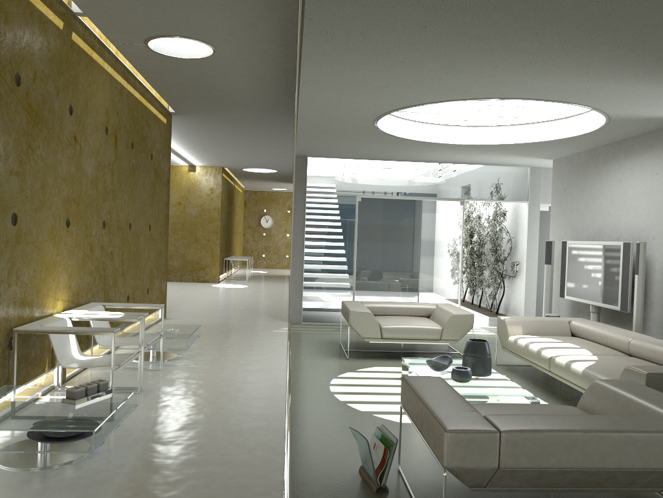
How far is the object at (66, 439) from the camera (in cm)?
339.3
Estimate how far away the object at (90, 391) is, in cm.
374.7
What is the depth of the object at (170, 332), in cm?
628.6
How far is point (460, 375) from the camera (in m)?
4.905
